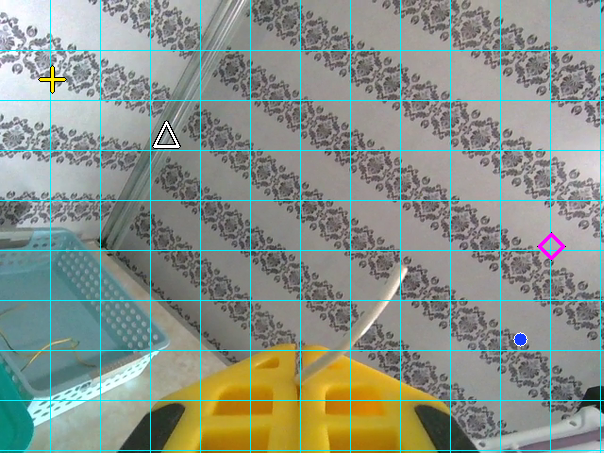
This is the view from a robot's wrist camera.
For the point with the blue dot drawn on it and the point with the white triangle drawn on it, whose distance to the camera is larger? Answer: point with the white triangle drawn on it
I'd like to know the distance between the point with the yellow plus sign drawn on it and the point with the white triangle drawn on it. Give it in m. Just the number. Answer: 0.255
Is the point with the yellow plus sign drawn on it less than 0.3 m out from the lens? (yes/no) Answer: no
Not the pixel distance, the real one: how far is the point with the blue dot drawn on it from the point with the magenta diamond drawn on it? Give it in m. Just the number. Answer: 0.165
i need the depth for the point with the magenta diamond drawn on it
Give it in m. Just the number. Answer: 0.601
